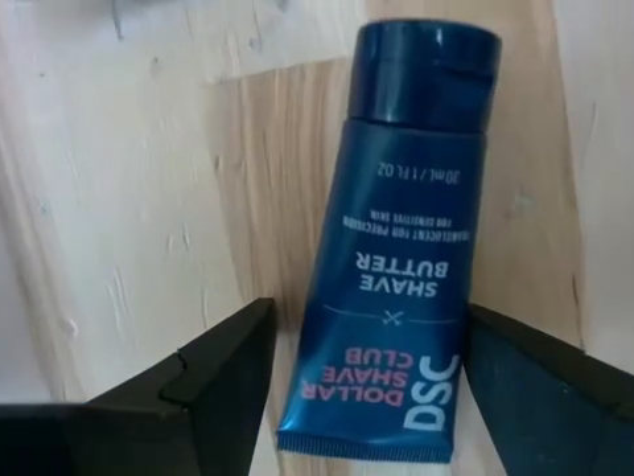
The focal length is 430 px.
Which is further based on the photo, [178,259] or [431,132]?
[178,259]

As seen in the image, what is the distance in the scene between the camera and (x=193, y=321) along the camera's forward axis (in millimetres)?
110

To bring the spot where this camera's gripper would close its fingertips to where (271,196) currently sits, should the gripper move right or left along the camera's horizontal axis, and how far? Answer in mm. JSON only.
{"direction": "left", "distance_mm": 24}

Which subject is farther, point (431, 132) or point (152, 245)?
point (152, 245)

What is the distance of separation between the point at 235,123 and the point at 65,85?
1.67 inches

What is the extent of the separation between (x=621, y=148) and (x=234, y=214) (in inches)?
3.80

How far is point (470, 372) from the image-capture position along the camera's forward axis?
9.7 centimetres

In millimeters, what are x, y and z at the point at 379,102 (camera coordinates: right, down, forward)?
(13, -27, 86)

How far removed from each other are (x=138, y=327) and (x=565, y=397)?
97 mm

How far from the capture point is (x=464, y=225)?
0.089 meters

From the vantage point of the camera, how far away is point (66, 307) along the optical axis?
11.1 cm

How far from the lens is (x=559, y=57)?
0.100m

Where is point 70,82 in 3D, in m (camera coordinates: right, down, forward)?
(-0.060, -0.038, 0.105)

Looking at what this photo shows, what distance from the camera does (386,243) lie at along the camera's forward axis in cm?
8.8

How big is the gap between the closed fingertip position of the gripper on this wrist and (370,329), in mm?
19

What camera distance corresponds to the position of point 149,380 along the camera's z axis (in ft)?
0.213

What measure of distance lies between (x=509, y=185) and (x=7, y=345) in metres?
0.135

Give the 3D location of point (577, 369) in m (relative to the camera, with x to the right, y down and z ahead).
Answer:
(0.043, 0.021, 0.068)

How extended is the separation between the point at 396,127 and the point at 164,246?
64 mm

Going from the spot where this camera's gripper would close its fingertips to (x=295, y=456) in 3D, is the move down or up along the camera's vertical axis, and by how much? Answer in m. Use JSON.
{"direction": "down", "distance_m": 0.039}

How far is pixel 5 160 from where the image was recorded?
0.108 meters

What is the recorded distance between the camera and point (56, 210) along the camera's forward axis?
0.109 m

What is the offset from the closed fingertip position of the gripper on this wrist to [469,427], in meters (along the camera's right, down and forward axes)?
(0.027, 0.030, 0.002)
